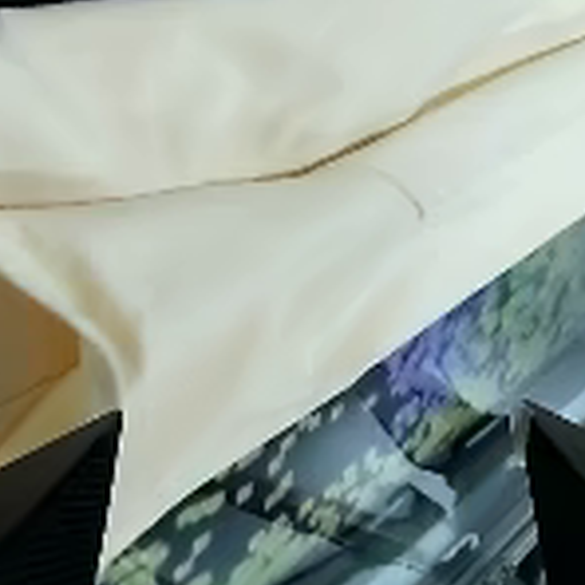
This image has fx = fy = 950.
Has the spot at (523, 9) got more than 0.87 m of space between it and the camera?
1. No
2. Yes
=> 1
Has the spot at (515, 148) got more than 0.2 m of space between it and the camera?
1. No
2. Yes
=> 2
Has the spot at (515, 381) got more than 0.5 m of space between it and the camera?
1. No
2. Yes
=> 2
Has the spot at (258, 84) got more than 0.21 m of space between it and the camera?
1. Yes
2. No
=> 1
